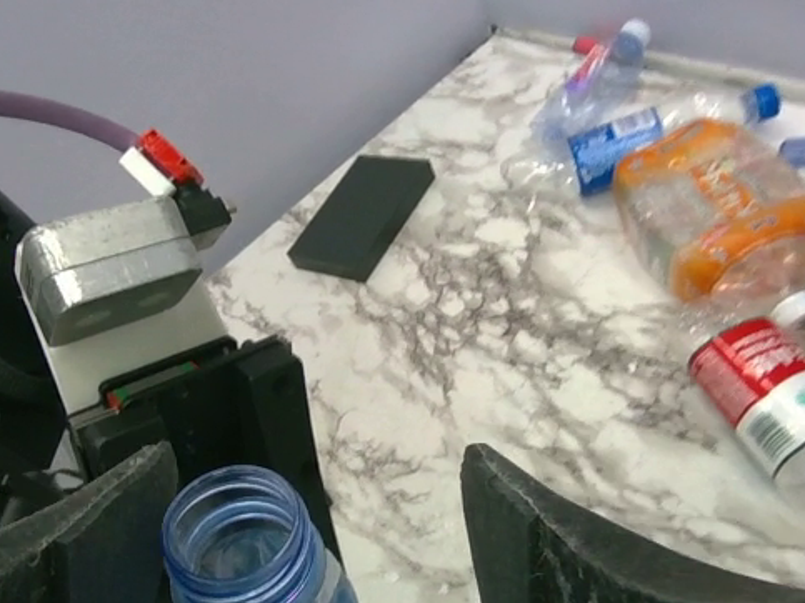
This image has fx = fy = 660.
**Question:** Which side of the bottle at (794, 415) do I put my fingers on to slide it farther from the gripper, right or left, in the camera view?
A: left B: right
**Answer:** A

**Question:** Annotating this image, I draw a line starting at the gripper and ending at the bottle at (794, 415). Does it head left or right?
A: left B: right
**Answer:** B

